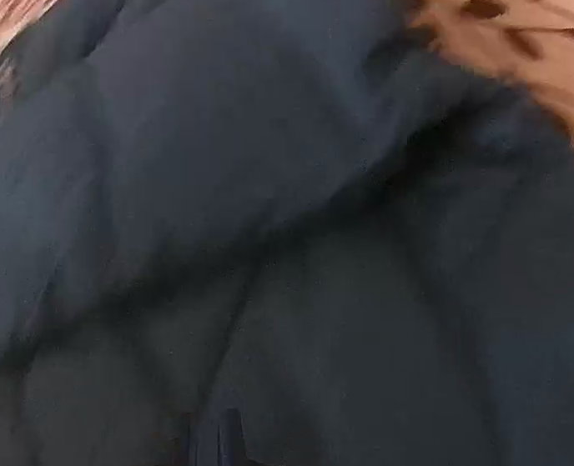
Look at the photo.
Question: Give me the difference in range between the surface at (20,269) and the surface at (517,212), the first being farther. Use a full sentence.
Answer: Taking the surface at (517,212) as the reference, the surface at (20,269) is farther away by 38 mm.

Question: In this picture, how far from the camera is the jacket at pixel (248,225)? Use a full sentence.
Answer: The jacket at pixel (248,225) is at a depth of 175 mm.

Question: From the camera, how far is the surface at (75,201)? Use a full sentence.
Answer: The distance between the camera and the surface at (75,201) comes out to 204 mm.

